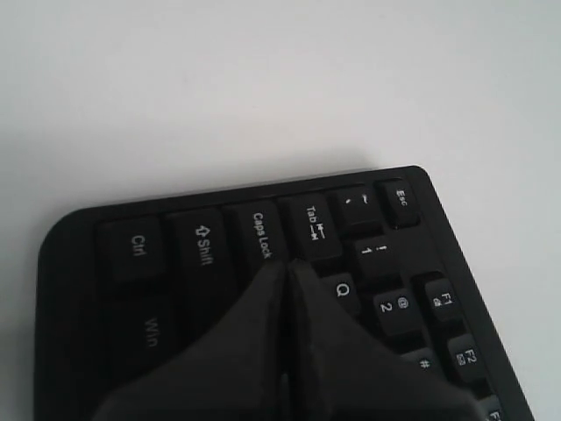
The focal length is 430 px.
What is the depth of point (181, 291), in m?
0.12
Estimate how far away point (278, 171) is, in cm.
17.3
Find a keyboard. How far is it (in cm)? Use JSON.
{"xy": [137, 278], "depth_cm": 12.3}
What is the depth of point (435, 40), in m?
0.24
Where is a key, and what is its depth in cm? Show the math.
Location: (129, 245)
Edges: (126, 220), (135, 280)
Size in pixels = sqrt((135 - 126)^2 + (280 - 220)^2) = 61 px
Real size ≈ 1.8 cm
Distance = focal length * real size / size in pixels = 430 * 1.8 / 61 = 12.7 cm
